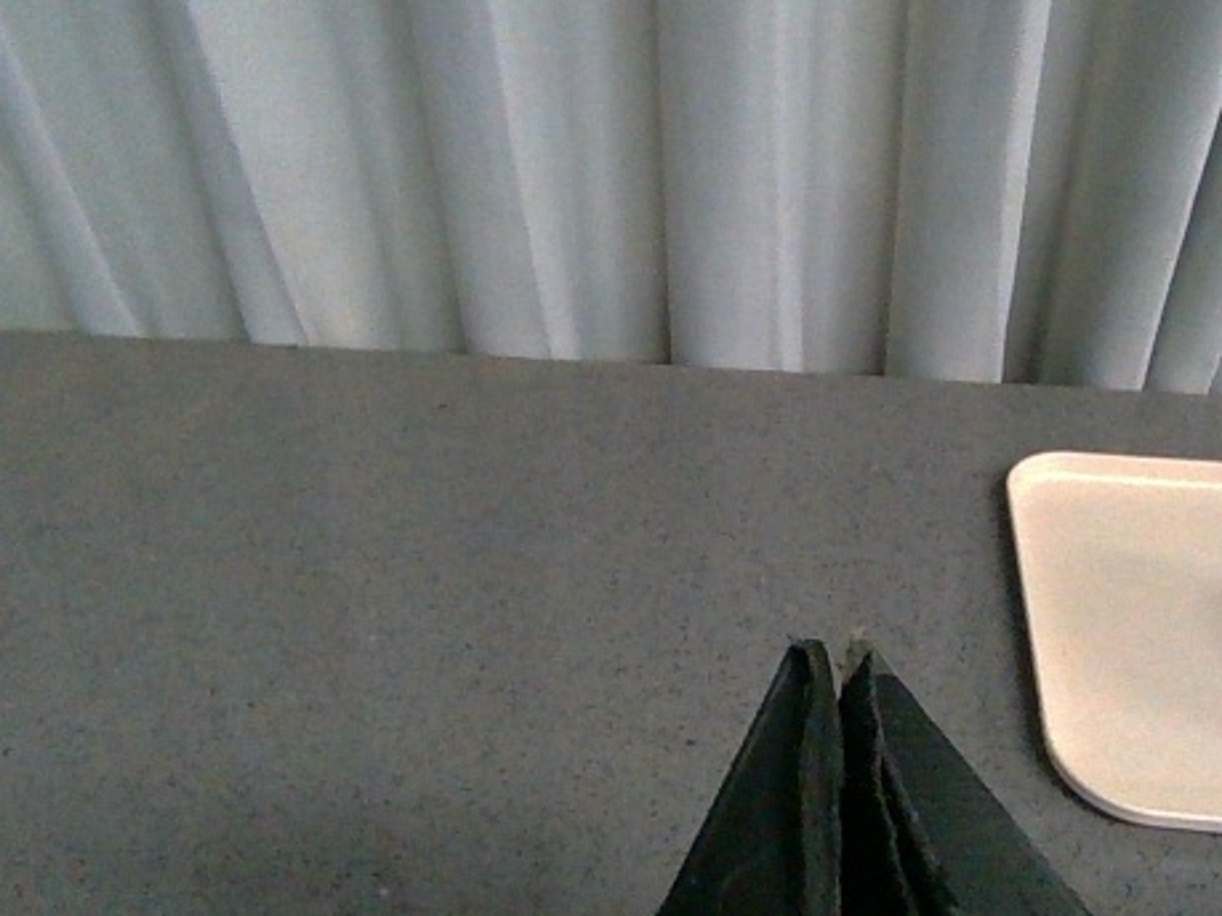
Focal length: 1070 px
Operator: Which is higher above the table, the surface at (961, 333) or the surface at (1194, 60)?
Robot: the surface at (1194, 60)
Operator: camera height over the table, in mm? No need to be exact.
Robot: 292 mm
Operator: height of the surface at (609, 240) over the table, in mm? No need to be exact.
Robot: 76 mm
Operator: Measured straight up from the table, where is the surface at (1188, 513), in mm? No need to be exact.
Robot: 0 mm
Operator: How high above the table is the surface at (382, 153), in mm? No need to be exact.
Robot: 125 mm
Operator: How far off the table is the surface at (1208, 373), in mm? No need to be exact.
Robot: 17 mm
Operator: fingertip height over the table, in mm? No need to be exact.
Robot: 222 mm
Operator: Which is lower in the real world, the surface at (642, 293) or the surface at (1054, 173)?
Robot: the surface at (642, 293)
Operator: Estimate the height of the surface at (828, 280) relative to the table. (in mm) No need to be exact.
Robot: 57 mm
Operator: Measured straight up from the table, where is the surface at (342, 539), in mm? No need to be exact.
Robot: 0 mm
